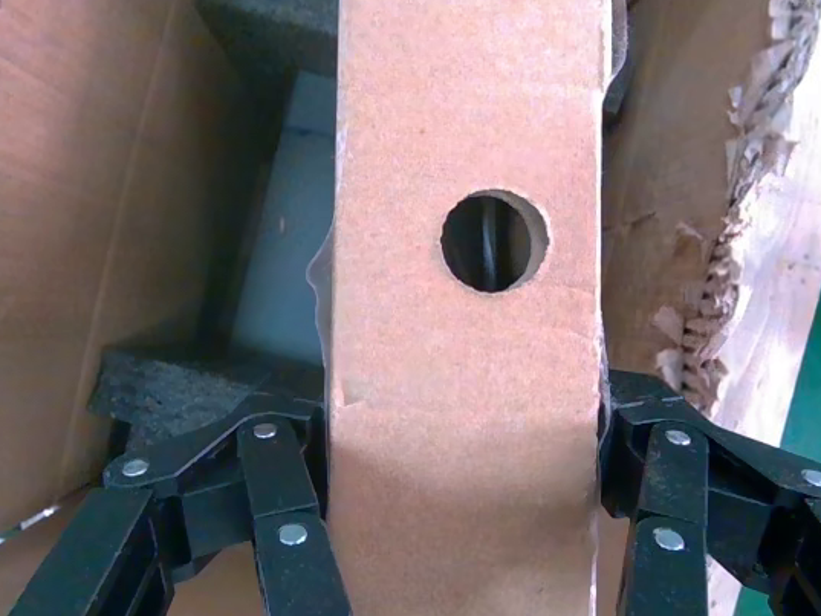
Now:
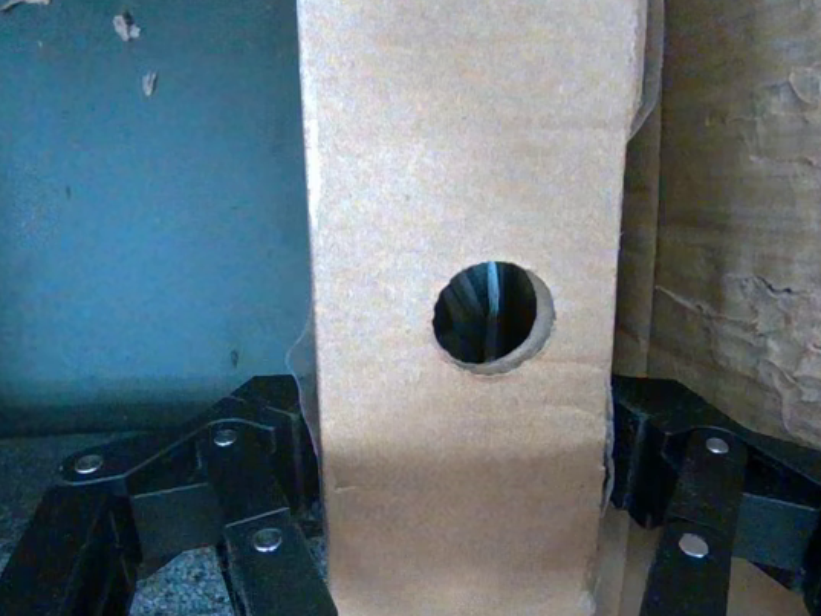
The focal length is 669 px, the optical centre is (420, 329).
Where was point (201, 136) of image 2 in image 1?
hidden
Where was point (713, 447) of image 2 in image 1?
on the gripper
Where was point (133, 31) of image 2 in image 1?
hidden
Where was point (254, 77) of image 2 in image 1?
hidden
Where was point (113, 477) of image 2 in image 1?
on the gripper
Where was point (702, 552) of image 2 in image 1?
on the gripper
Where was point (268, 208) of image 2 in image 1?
hidden
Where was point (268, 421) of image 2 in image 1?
on the gripper
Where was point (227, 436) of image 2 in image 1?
on the gripper
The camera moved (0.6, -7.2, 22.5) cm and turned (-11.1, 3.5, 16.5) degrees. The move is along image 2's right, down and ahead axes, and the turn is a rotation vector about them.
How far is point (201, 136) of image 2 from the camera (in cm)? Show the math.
Match in image 1: hidden, so can't triangulate
Estimated depth ≈ 26.2 cm
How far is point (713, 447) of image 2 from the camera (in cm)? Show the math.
Match in image 1: it moves with the camera, so can't triangulate
Estimated depth ≈ 11.3 cm
